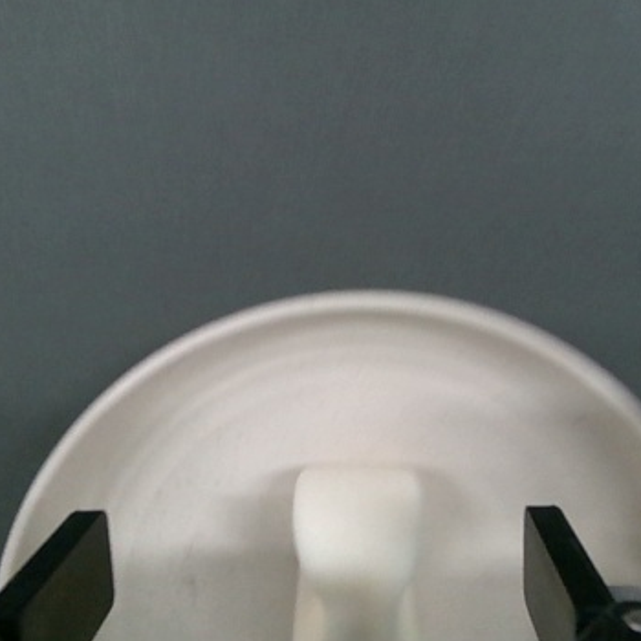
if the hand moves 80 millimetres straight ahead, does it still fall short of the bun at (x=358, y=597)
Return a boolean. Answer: False
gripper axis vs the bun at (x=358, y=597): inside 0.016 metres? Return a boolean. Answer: False
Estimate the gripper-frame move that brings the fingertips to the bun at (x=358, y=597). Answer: Right: 8 millimetres, then down: 28 millimetres, then forward: 31 millimetres
